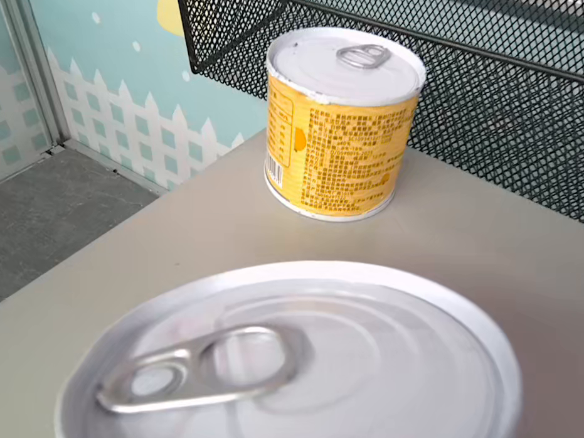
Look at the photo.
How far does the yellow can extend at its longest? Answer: 0.095 m.
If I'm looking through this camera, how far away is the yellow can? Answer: 0.190 m.
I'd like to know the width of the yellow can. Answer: 0.066 m.
